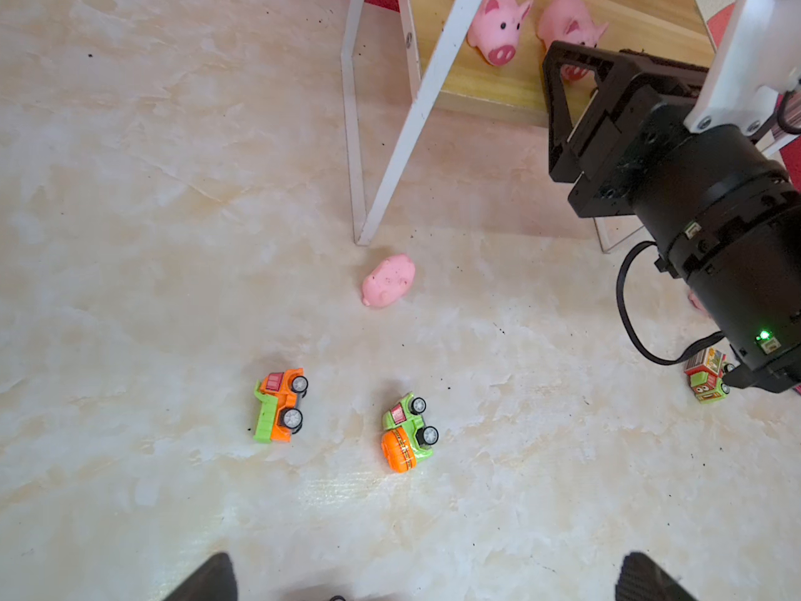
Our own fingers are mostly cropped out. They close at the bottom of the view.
Q: Looking at the wrist camera feed, what's the up/down separation between the pink pig at (499,18) and the gripper's pointing line? Answer in a sentence.
A: On the wrist cam picture, the pink pig at (499,18) is away from where the fingers aim, vertically, by 0.129 m up.
Q: Would moving the gripper 0.1 m in its pointing direction leave it still before the pink pig at (499,18)? (Y/N)
A: Y
Q: left/right distance from the fingertips to the pink pig at (499,18)
Answer in a sentence.
A: The lateral offset of the pink pig at (499,18) from the gripper fingertips is 0.042 m to the right.
